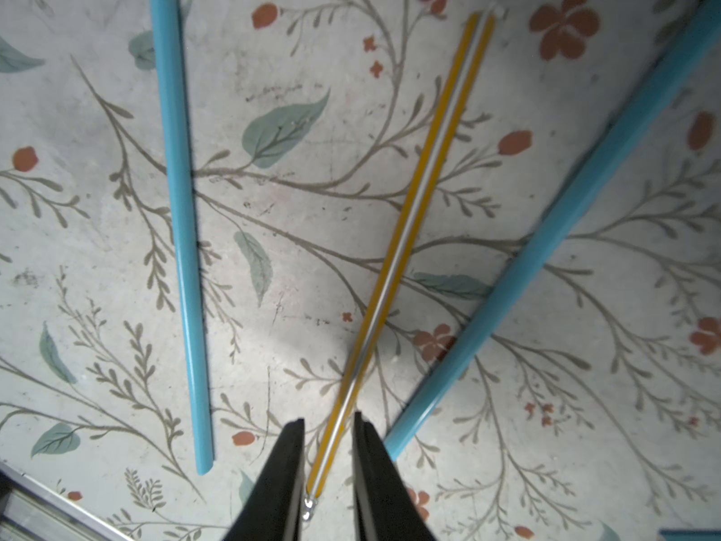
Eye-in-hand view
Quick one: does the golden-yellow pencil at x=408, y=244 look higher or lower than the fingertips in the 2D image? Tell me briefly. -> In the 2D image, the golden-yellow pencil at x=408, y=244 appears higher than the fingertips.
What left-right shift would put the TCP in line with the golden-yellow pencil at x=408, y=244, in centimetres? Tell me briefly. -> Roughly 2.5cm to the right.
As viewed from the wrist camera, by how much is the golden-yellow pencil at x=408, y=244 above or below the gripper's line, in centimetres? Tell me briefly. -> 4.8cm up relative to the gripper axis.
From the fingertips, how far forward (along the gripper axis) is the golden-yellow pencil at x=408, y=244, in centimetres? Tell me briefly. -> 3.3cm forward.
